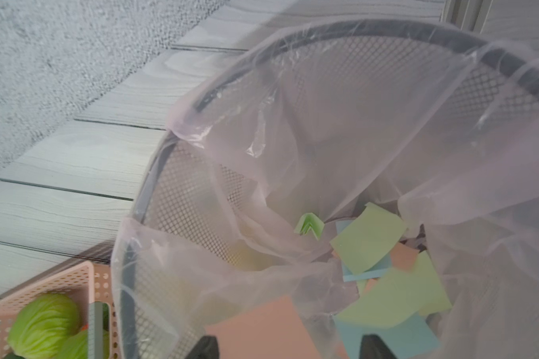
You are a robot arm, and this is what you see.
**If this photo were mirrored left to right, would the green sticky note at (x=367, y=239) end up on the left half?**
yes

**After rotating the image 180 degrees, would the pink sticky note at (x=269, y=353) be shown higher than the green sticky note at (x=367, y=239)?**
yes

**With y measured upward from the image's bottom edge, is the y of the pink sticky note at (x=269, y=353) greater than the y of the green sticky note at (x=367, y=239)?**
no

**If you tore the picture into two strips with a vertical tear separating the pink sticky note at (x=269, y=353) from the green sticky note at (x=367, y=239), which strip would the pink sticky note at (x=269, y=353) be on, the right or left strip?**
left

